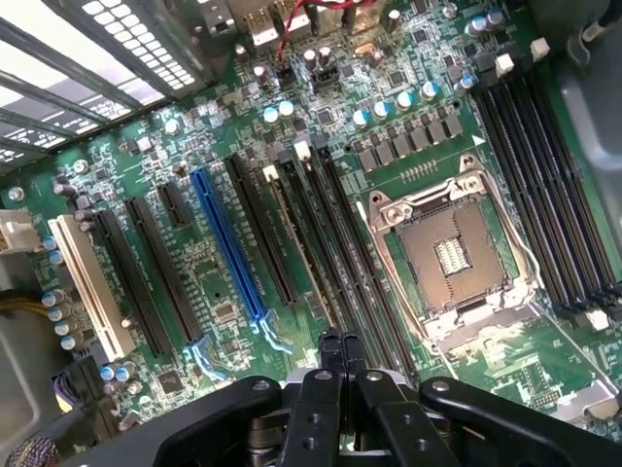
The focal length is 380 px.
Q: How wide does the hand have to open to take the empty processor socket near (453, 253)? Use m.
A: 0.048 m
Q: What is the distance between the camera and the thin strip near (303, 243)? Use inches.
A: 8.7 in
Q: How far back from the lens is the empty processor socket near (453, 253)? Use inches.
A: 8.7 in
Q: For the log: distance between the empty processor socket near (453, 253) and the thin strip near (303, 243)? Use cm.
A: 8.6 cm
